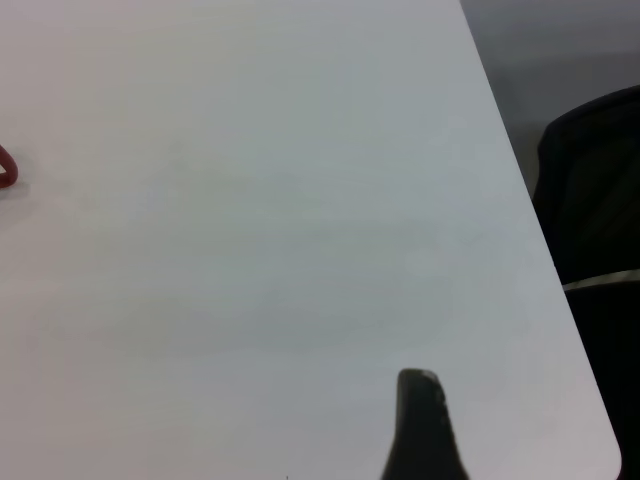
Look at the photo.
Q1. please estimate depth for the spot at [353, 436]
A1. approx. 46 centimetres

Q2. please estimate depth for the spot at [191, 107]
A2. approx. 62 centimetres

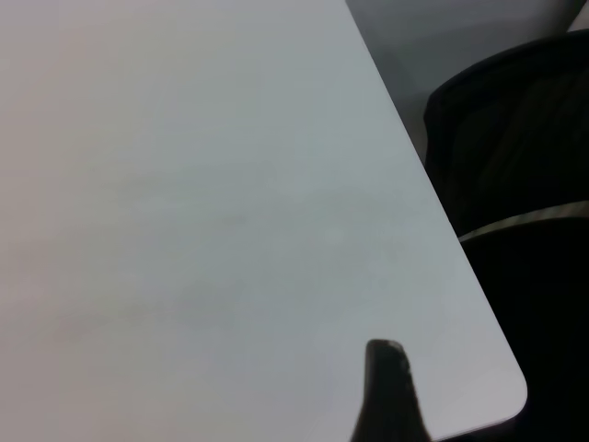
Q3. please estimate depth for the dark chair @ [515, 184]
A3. approx. 75 centimetres

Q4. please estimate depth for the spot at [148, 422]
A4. approx. 44 centimetres

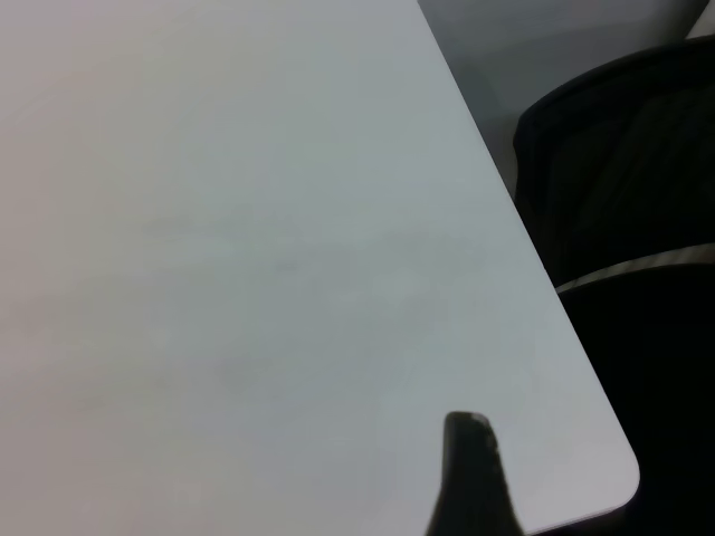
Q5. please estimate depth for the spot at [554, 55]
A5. approx. 102 centimetres

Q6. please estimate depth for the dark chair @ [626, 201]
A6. approx. 73 centimetres

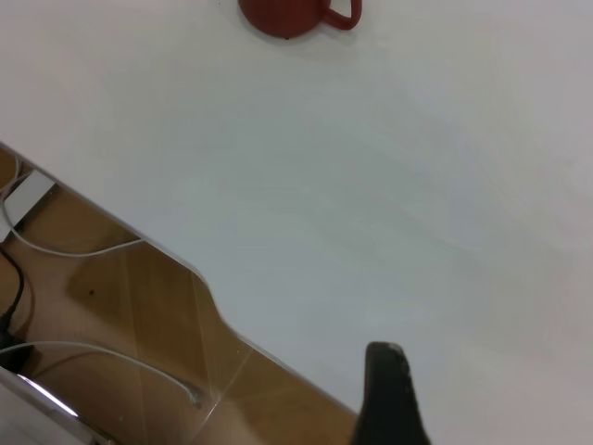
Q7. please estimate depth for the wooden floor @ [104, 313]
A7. approx. 130 centimetres

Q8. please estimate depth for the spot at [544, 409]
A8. approx. 44 centimetres

